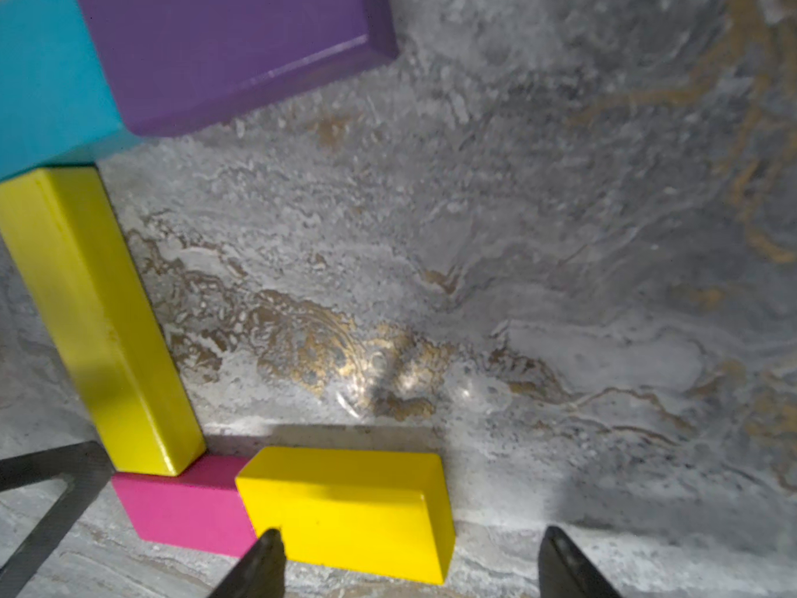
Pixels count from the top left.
**Am I right that the long yellow block seen at (53,215) is wider than 6 cm?**
No

**Roughly how far is the long yellow block seen at (53,215) from the small yellow block seen at (357,507) in the actual scene?**
10.9 cm

